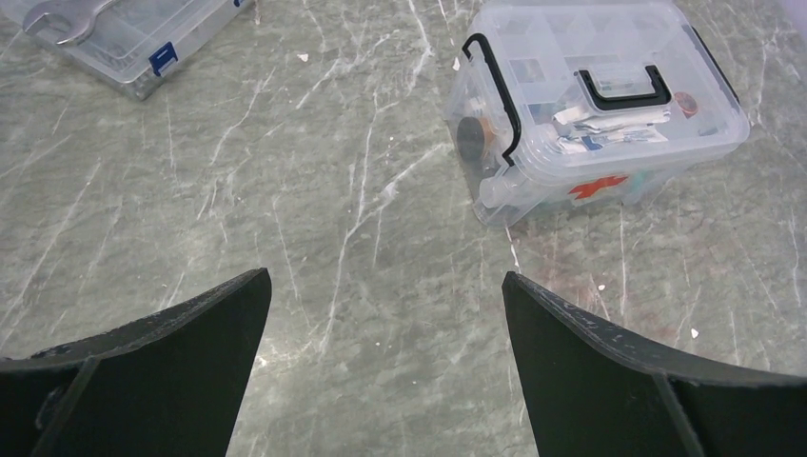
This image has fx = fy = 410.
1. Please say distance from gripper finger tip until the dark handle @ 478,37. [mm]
Distance is 261 millimetres.
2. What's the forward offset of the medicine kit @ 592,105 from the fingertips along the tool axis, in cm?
Roughly 20.0 centimetres.
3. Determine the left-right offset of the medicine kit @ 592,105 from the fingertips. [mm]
My estimate is 153 millimetres right.
